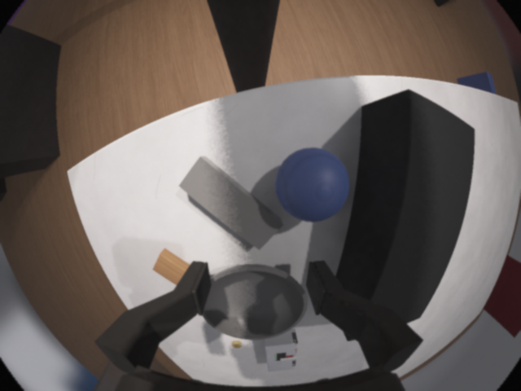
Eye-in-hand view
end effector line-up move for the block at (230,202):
17 millimeters to the left, 45 millimeters up
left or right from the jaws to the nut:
Left
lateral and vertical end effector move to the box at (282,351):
23 millimeters to the right, 107 millimeters down
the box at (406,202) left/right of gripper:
Right
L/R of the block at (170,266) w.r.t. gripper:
Left
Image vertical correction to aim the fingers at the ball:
Up
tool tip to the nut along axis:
20 millimeters
